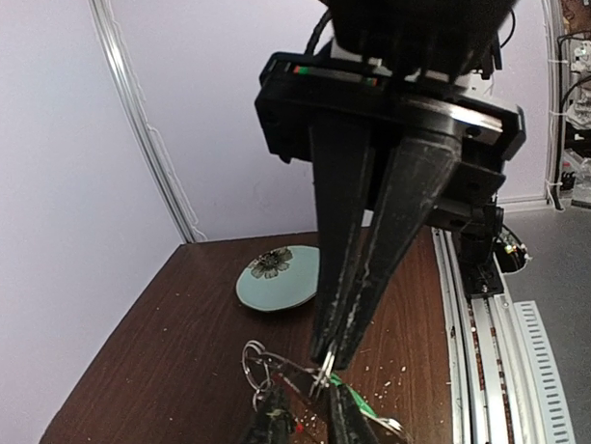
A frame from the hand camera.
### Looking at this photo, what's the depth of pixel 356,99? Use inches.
3.8 in

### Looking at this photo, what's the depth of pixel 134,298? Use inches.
29.4 in

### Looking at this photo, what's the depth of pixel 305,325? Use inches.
21.2 in

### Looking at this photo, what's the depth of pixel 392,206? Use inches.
3.6 in

